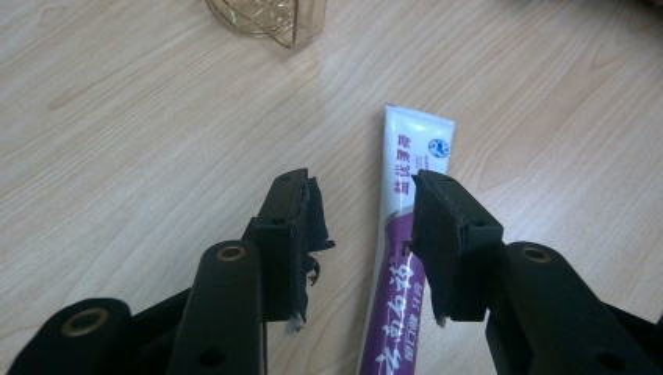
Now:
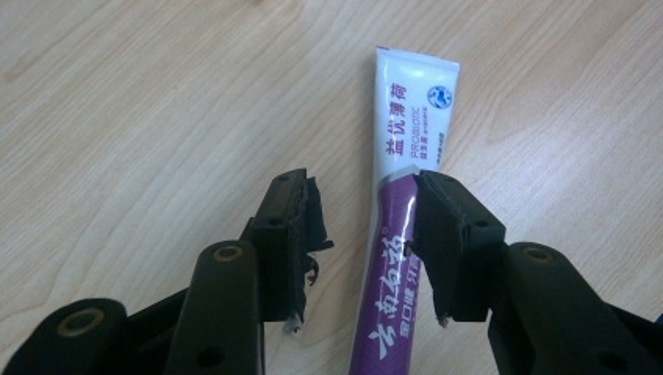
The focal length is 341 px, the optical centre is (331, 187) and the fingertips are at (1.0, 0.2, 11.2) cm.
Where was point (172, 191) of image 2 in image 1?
[193, 217]
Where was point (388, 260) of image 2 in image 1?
[395, 286]
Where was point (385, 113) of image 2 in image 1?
[393, 158]
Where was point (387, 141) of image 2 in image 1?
[394, 182]
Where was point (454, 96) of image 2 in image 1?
[450, 148]
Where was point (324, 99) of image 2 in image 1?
[337, 144]
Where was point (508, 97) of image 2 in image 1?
[495, 153]
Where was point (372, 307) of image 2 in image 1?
[380, 330]
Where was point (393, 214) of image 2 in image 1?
[400, 245]
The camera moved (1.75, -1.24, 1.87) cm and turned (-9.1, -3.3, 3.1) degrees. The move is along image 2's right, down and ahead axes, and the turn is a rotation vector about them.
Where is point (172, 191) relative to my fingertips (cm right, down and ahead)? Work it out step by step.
Match in image 1: (193, 217)
Lens distortion: small
Without the rotation = (193, 217) rotated by (9.1, 3.3, -3.1) degrees = (216, 169)
Disparity in x = 216 - 172 = 44 px
Pixels from centre = 216 - 331 = -115 px
Depth = (focal length · move right - pixels from centre · move ahead) / disparity = (341 · 1.75 - (-115) · 1.87) / 44 = (596.75 - (-215.05)) / 44 = 811.8 / 44 = 18.4 cm
Right of the camera = (x - centre x) · depth / focal length = (172 - 331) · 18.4 / 341 = -8.6 cm
Down from the camera = (y - centre y) · depth / focal length = (191 - 187) · 18.4 / 341 = 0.2 cm
Offset = (right, down, depth) - fingertips = (-8.6, 0.2, 18.4) - (1.0, 0.2, 11.2) = (-9.6, 0.0, 7.2) cm
Is that point where the fingertips would close? no
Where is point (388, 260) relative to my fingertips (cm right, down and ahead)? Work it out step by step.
Match in image 1: (395, 286)
Lens distortion: small
Without the rotation = (395, 286) rotated by (9.1, 3.3, -3.1) degrees = (417, 226)
Disparity in y = 226 - 260 = -34 px
Pixels from centre = 226 - 187 = 39 px
Depth = (focal length · move down - pixels from centre · move ahead) / disparity = (341 · (-1.24) - 39 · 1.87) / (-34) = (-422.84 - 72.93) / (-34) = -495.77 / (-34) = 14.6 cm
Right of the camera = (x - centre x) · depth / focal length = (388 - 331) · 14.6 / 341 = 2.4 cm
Down from the camera = (y - centre y) · depth / focal length = (260 - 187) · 14.6 / 341 = 3.1 cm
Offset = (right, down, depth) - fingertips = (2.4, 3.1, 14.6) - (1.0, 0.2, 11.2) = (1.4, 2.9, 3.4) cm
Is that point where the fingertips would close? no
